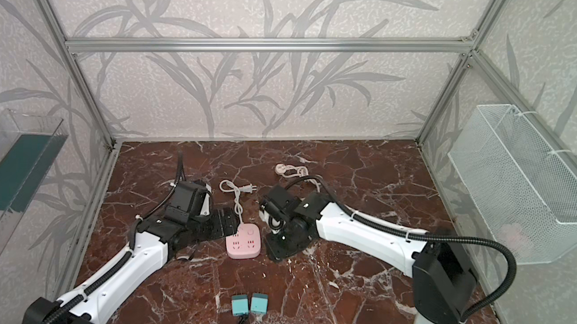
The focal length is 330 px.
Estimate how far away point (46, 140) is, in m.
0.73
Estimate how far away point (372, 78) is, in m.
1.08
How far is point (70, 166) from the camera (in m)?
1.03
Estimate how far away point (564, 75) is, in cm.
72.0
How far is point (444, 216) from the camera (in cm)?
103.9
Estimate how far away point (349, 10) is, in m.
0.92
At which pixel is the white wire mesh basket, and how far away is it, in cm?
(542, 222), 62.5 cm
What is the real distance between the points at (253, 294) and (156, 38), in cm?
77.4
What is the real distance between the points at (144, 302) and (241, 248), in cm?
29.4
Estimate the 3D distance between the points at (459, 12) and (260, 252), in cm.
87.8
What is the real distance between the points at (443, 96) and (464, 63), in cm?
13.5
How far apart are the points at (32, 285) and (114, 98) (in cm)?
62.4
